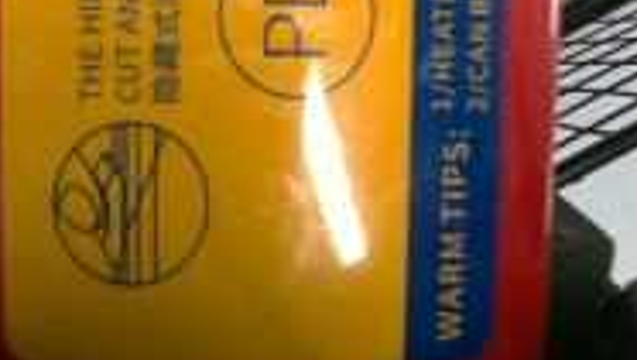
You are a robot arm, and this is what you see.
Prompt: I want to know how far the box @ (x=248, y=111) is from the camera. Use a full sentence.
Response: The distance from the camera to the box @ (x=248, y=111) is 65 mm.

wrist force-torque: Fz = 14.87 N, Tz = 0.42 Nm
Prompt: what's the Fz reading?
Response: 14.87 N

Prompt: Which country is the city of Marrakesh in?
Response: Morocco

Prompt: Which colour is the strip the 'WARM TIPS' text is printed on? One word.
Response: Blue

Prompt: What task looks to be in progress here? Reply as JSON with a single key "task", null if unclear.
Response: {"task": null}

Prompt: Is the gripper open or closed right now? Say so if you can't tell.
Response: can't tell, no clear view of it

